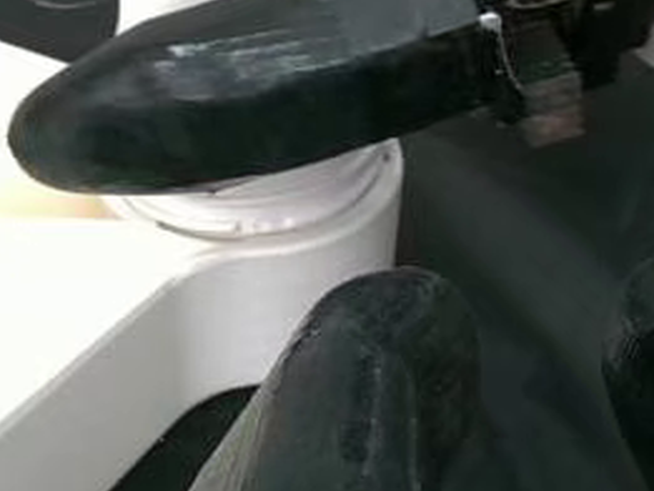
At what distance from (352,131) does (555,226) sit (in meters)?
0.11

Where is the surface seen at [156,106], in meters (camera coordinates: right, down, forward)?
(-0.022, -0.018, 0.134)

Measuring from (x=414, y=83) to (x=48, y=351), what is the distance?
6.5cm

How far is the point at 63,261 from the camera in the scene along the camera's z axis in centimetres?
16.5

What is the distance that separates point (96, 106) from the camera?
0.449 feet

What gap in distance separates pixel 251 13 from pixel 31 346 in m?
0.06

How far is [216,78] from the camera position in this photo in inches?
5.24

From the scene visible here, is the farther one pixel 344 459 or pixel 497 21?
pixel 497 21

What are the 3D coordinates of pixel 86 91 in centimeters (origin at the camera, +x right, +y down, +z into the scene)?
(-3.1, -2.0, 13.8)

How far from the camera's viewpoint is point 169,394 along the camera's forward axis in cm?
18.0

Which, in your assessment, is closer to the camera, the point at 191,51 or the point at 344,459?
the point at 344,459

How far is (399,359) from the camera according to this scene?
7.9cm

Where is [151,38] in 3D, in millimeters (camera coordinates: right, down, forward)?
(-23, -27, 137)

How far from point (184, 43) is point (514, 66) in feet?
0.15

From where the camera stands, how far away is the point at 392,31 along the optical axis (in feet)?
0.44

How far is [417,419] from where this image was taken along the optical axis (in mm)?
77

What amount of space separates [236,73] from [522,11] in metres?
0.04

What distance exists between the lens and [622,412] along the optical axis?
0.09 m

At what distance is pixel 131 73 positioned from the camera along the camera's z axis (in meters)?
0.14

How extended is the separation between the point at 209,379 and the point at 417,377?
0.11 meters
